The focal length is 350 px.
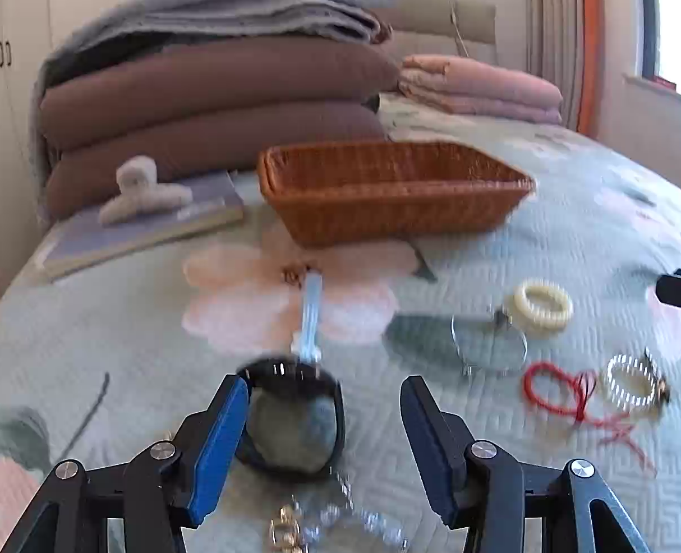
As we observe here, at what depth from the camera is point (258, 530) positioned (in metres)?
0.129

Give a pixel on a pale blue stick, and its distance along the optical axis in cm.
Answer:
(312,312), 24.1 cm

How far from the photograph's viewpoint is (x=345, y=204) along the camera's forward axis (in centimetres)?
28.4

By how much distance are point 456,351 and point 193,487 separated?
0.636 ft

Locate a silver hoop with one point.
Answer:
[492, 369]

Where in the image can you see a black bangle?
(290, 372)

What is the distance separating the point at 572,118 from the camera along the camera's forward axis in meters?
1.583

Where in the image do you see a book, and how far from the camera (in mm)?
(153,239), 348 mm

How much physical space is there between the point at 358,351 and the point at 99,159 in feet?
1.664

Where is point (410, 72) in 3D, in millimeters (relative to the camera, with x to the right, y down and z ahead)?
(312, -897, 1313)

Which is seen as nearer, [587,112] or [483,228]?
[483,228]

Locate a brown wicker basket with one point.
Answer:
(391, 184)

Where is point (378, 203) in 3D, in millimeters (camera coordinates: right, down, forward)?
(33, -62, 292)

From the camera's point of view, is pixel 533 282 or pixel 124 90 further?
pixel 124 90

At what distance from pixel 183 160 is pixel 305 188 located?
0.214m

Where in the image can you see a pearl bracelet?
(631, 402)

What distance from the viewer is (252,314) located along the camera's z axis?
254mm

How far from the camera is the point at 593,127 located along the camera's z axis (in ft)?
5.010

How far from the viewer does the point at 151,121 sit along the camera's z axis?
0.450 meters

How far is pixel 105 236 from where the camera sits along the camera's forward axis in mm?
353

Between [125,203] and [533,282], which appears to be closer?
[533,282]

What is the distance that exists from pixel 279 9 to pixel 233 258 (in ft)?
1.564

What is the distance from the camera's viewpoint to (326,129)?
536 millimetres
